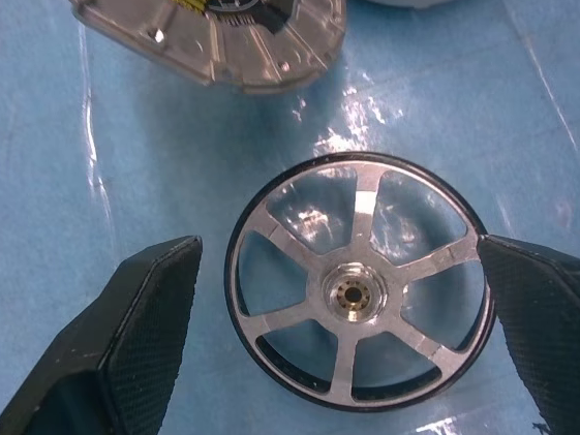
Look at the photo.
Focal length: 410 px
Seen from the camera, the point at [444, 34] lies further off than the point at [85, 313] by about 81 mm.
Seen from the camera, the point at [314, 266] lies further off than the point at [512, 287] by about 41 mm.
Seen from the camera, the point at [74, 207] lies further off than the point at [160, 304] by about 81 mm.
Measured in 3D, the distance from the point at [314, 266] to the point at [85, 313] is 73 mm.
